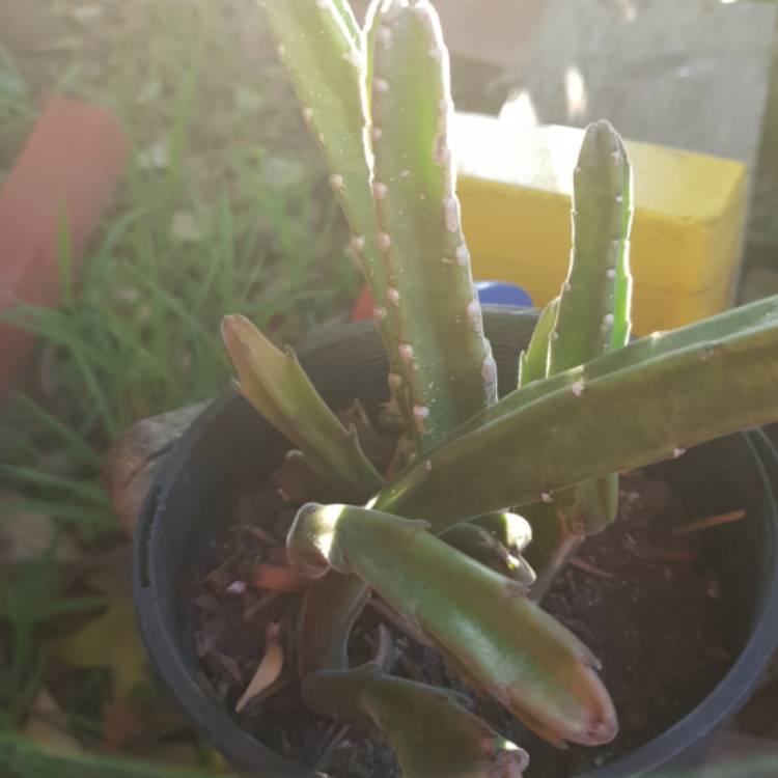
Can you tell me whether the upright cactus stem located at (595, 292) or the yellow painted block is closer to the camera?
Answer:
Should be the upright cactus stem.
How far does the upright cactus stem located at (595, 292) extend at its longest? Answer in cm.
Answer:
around 9.6 cm
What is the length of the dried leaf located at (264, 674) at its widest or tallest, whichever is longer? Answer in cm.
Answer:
2.1 cm, roughly.
